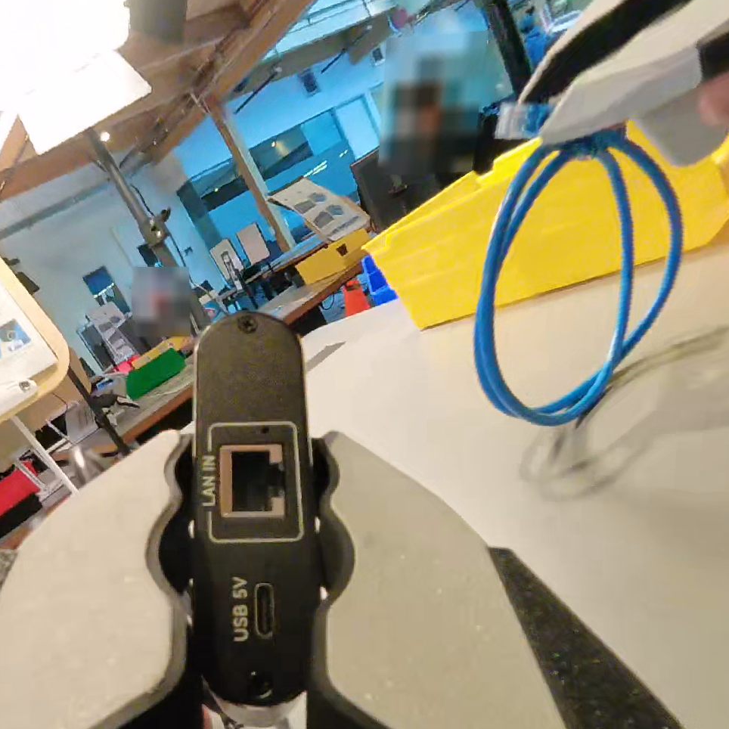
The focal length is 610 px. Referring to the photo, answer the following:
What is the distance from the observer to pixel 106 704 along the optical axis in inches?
2.32

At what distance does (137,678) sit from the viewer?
0.063 meters

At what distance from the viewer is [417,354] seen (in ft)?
1.995

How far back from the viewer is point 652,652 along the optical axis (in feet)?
0.619

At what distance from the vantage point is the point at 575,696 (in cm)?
7.0

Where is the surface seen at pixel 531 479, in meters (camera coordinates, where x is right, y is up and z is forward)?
(0.078, -0.059, 0.312)

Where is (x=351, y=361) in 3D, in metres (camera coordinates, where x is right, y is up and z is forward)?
(-0.021, -0.003, 0.703)

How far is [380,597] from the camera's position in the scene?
81mm

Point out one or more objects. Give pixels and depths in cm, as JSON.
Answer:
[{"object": "white table", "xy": [705, 548], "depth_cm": 22.3}, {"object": "small black switch", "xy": [248, 501], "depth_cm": 10.7}]

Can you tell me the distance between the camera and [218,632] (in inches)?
3.63

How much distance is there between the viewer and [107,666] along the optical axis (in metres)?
0.064
